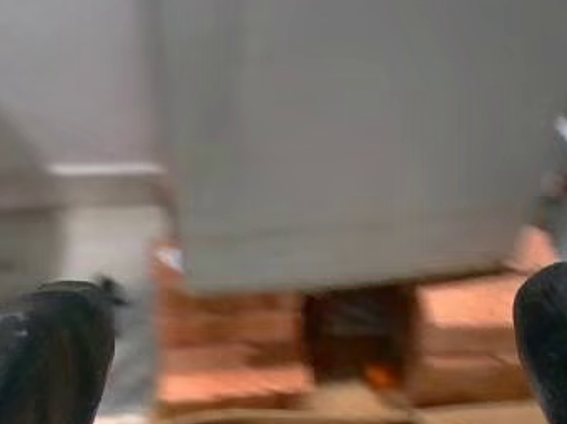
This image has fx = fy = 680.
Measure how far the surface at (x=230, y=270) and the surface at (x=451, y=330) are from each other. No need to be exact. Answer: 12 inches
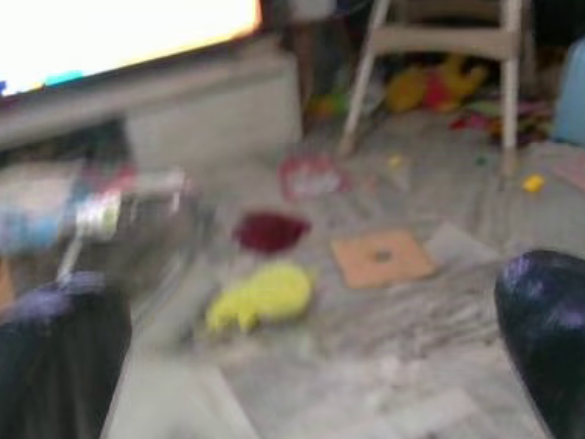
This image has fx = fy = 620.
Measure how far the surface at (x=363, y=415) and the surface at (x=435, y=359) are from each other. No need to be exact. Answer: 8 inches
